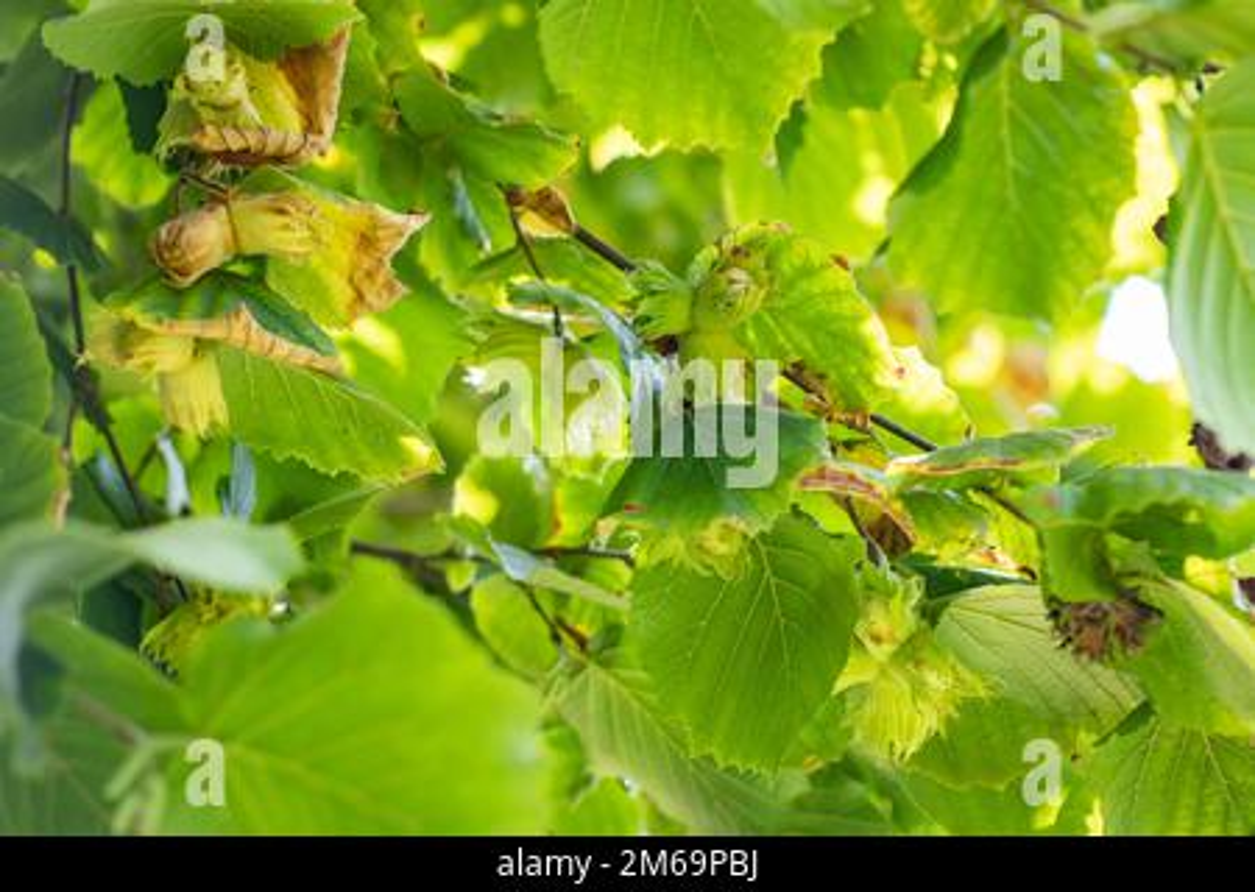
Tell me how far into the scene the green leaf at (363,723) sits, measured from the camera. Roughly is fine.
59 cm
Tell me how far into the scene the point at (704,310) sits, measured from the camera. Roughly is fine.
78 cm
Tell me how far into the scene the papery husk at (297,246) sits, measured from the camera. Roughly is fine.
75 cm
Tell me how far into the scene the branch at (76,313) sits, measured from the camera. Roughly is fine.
87 cm
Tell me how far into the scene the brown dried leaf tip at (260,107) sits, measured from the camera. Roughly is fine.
75 cm
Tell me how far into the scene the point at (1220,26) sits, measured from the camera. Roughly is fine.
67 cm
